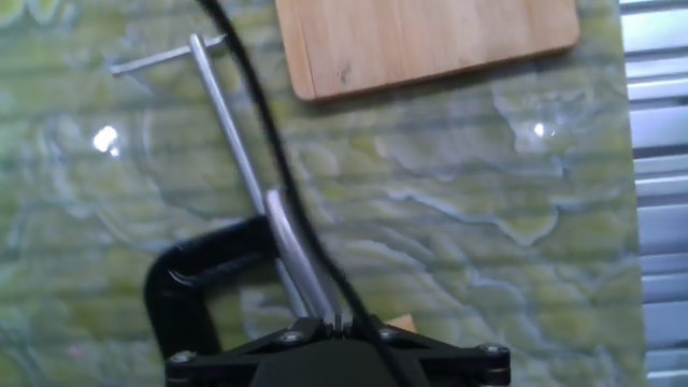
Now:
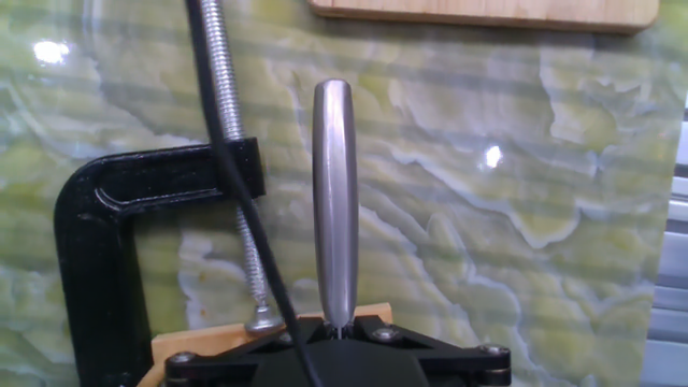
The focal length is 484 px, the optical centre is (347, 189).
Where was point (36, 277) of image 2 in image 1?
[139, 346]
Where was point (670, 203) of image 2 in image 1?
[636, 183]
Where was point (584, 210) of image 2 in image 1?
[560, 205]
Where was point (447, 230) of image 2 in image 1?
[448, 246]
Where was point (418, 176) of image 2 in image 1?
[414, 208]
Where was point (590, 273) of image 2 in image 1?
[579, 257]
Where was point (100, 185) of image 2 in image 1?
[173, 268]
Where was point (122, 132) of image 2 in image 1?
[181, 225]
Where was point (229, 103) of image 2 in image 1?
[254, 187]
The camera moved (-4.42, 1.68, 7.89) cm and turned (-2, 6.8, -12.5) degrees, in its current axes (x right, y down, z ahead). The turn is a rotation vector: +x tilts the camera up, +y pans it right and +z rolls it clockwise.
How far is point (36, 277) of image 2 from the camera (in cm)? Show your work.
Same point in image 1: (139, 346)
Lens distortion: small
Without the rotation = (139, 346) rotated by (2, -6.8, 12.5) degrees = (40, 280)
Shift in x = 40 - 36 = 4 px, too small to triangulate
Depth by eye ≈ 31.7 cm
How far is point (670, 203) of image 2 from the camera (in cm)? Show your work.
Same point in image 1: (636, 183)
Lens distortion: small
Without the rotation = (636, 183) rotated by (2, -6.8, 12.5) degrees = (560, 220)
Shift in x = 560 - 670 = -110 px
Pixels from centre = 560 - 347 = 213 px
Depth = (focal length · move right - pixels from centre · move ahead) / shift = (484 · (-4.42) - 213 · 7.89) / (-110) = (-2139.28 - 1680.57) / (-110) = -3819.85 / (-110) = 34.7 cm
